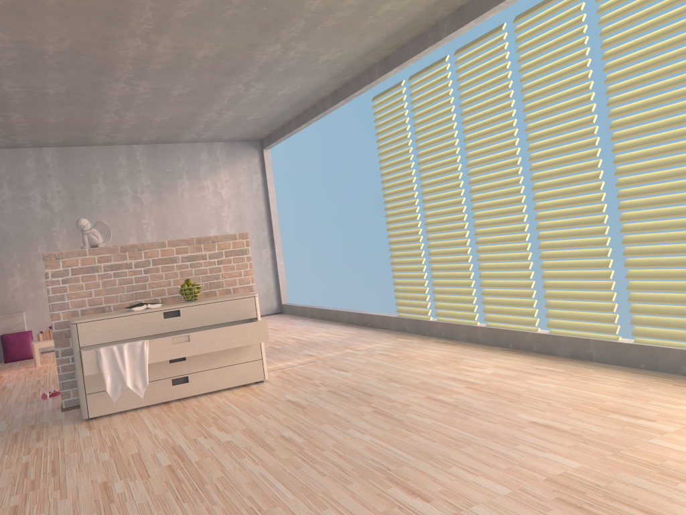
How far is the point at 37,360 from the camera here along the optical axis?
20.1 feet

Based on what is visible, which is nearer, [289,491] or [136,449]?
[289,491]

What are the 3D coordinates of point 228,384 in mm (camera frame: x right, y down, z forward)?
(-762, 847, 3964)

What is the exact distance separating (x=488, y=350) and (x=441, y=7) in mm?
2471

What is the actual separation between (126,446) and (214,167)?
562 cm

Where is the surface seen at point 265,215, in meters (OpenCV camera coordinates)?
(-1.10, -0.59, 8.42)

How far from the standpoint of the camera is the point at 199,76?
5.15 m

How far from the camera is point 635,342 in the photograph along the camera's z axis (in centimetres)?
333

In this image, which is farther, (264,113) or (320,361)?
(264,113)

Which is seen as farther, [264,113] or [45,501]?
[264,113]

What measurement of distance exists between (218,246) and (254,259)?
12.9 feet

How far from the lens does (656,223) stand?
10.3 feet

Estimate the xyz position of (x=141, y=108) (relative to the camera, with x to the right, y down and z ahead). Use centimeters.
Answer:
(-203, -149, 598)

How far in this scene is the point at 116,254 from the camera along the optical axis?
411cm

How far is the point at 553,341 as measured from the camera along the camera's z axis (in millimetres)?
3846

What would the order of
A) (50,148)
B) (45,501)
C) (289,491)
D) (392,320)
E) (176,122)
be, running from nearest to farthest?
(289,491), (45,501), (392,320), (176,122), (50,148)

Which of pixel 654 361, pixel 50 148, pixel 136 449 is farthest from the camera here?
pixel 50 148

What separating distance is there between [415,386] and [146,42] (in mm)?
3019

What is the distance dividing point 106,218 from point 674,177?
6478 mm

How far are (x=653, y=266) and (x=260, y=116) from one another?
488cm

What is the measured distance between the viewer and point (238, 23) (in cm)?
408

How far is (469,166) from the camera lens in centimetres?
443

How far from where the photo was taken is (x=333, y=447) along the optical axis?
2608 mm
